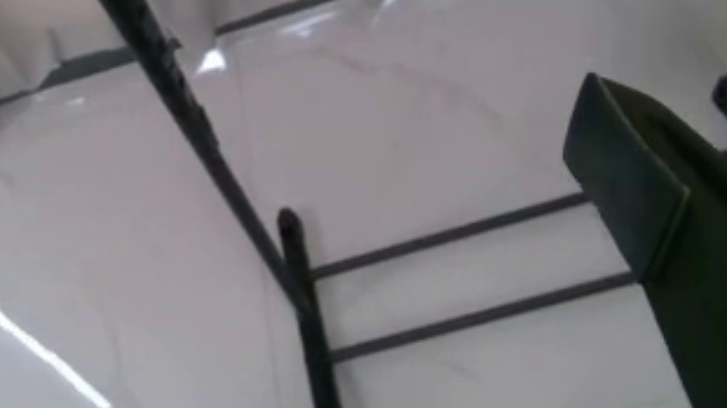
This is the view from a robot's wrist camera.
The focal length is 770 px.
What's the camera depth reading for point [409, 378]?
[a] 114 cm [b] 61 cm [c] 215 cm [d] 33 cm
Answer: [a]
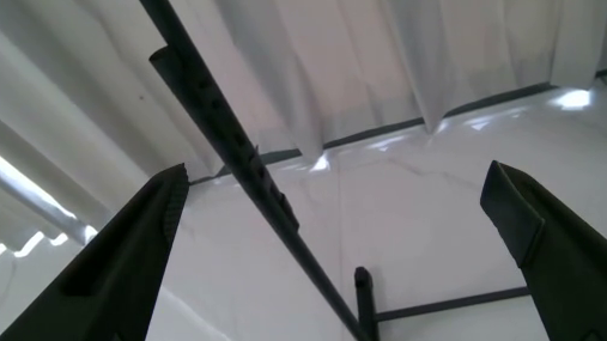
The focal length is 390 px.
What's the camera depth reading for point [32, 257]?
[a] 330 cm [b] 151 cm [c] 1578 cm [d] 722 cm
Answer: [b]
